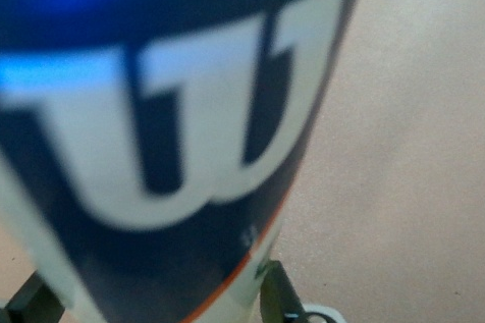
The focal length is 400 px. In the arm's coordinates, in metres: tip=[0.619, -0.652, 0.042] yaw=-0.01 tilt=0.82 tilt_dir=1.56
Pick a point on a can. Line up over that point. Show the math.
Can: at (113, 58)
Where the gripper would land: (162, 289)
Error right in the image: about 0.000 m
Error up in the image: about -0.009 m (measured in the arm's xy plane; from this camera angle, the point appears above the landing spot)
Image right, in the arm's axes = (cos(yaw), sin(yaw)) = (cos(-0.01), sin(-0.01)) = (1.000, -0.010)
Image up, in the arm's axes = (-sin(yaw), cos(yaw)) = (0.010, 1.000)
Move = error right * image right + error up * image up = 0.000 * (1.000, -0.010) + (-0.009) * (0.010, 1.000) = (0.000, -0.009) m
Goal = tip + move = (0.619, -0.652) + (0.000, -0.009) = (0.619, -0.661) m
Length of the move = sqrt(0.000^2 + (-0.009)^2) = 0.009 m
Lined up before moving (within 0.02 m)? 0.009 < 0.02, so yes
